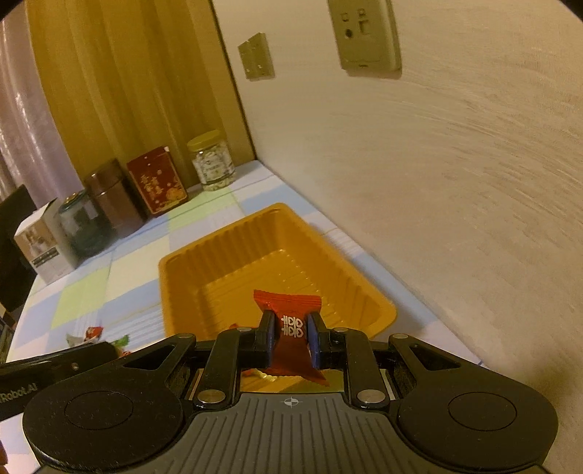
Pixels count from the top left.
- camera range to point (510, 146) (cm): 12.1
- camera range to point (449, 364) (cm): 6.7
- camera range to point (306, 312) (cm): 13.9
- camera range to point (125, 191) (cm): 58.9
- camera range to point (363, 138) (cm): 27.7
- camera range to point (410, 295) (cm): 31.2
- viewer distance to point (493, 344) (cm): 19.9
